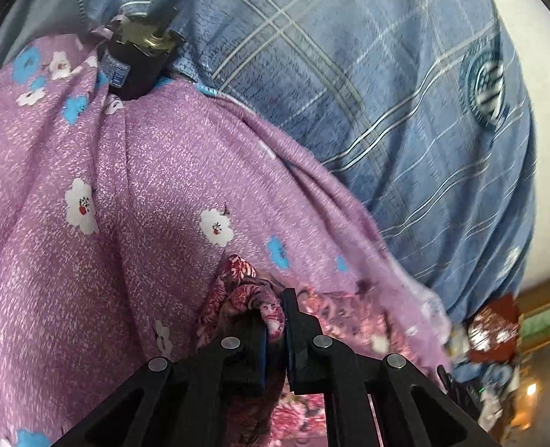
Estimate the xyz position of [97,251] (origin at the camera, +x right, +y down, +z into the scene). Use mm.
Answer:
(-84, 12, 90)

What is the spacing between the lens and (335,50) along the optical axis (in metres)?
0.17

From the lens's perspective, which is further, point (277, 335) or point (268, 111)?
point (268, 111)

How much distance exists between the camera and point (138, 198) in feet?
0.36

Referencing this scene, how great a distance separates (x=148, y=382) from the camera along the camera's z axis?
0.06 m

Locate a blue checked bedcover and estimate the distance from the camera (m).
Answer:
(387, 87), 0.184 m

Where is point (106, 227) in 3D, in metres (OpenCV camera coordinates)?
(-0.082, 0.001, 0.095)

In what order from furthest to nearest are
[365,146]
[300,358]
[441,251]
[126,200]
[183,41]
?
[441,251]
[365,146]
[183,41]
[126,200]
[300,358]

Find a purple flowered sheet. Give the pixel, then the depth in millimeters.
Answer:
(135, 187), 111 millimeters

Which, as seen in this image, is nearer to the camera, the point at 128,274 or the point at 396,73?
the point at 128,274

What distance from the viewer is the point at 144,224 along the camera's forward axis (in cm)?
11.0

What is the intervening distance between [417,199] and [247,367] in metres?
0.26

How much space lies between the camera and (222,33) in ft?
0.51

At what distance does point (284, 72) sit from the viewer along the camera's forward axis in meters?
0.18

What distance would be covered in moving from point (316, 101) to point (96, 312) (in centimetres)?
22.0

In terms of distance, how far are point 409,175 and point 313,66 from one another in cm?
15.3

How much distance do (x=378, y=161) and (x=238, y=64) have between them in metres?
0.16

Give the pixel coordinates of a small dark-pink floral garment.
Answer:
(248,298)

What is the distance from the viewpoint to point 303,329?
0.297 feet

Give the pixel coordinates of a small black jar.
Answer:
(132, 68)

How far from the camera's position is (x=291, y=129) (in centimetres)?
20.4
